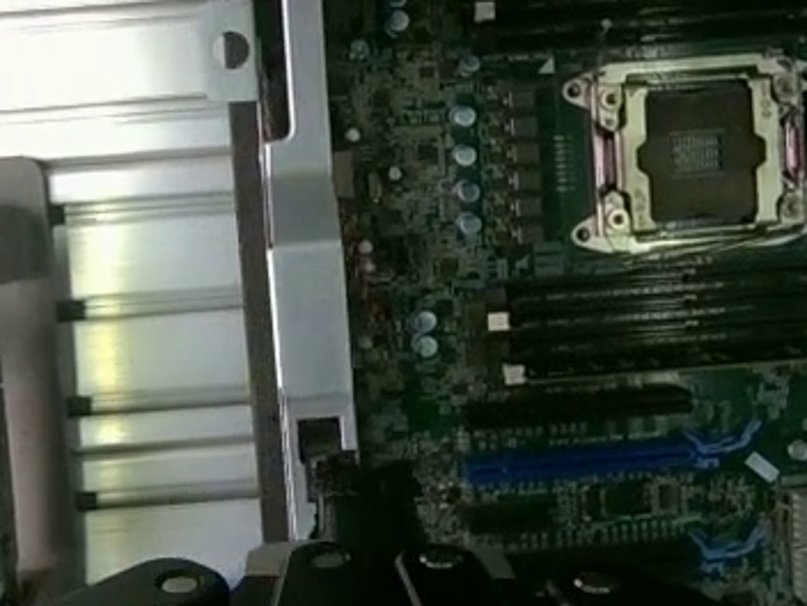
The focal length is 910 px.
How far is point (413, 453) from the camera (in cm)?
35.6
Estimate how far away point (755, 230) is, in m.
0.352
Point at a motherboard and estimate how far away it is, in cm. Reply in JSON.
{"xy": [691, 187], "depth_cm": 35.1}
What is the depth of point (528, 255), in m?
0.353
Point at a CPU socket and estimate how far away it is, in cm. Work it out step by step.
Location: (695, 138)
Opposite edges: (594, 159), (802, 146)
Size in the image = sqrt((802 - 594)^2 + (159 - 146)^2) = 208 px
Physical size: about 8.2 cm
Distance from the camera = focal length * physical size / size in the image = 910 * 8.2 / 208 = 35.9 cm
